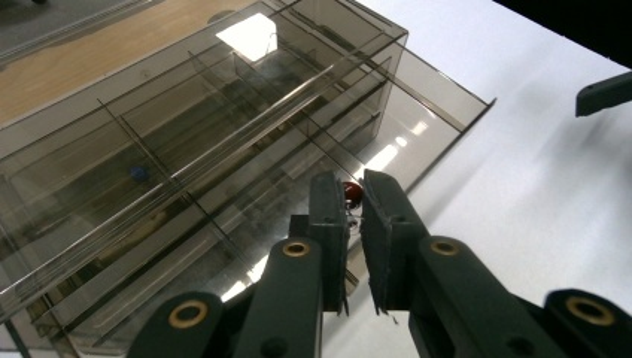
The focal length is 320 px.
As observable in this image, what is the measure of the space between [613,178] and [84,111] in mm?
405

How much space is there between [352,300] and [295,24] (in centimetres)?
19.6

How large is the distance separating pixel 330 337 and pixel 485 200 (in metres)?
0.159

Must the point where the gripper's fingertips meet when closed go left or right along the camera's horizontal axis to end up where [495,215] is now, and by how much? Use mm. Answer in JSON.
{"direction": "right", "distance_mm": 129}

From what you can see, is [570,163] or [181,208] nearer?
[181,208]

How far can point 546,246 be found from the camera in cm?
23.7

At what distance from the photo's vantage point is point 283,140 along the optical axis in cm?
17.1

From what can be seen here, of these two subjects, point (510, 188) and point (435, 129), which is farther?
point (435, 129)

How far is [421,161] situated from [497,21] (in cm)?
23.3

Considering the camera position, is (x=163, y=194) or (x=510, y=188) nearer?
(x=163, y=194)

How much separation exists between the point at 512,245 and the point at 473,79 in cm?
17.2

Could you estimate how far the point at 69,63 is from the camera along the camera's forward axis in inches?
12.59

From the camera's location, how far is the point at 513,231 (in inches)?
9.53

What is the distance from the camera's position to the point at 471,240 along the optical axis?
0.237 meters

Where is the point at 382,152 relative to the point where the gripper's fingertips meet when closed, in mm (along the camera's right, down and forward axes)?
(46, -30, 160)

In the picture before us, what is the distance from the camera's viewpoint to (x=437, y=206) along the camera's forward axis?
25.0 cm

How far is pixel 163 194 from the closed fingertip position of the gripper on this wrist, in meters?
0.073

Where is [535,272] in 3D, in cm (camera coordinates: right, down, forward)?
(15.6, 6.6, 22.7)

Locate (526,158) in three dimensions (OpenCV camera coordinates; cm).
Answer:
(18.1, -1.8, 27.7)

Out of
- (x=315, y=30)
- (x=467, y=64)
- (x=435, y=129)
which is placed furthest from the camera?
(x=467, y=64)

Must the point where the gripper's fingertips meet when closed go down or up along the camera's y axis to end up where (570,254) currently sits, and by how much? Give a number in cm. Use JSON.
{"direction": "down", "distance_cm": 4.8}

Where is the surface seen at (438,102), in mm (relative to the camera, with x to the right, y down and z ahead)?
(73, -46, 193)

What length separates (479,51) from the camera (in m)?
0.345

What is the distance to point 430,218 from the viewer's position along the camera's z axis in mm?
245

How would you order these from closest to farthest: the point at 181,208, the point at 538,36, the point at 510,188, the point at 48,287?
the point at 48,287
the point at 181,208
the point at 510,188
the point at 538,36

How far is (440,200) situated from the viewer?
9.96 inches

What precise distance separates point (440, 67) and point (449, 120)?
16.4cm
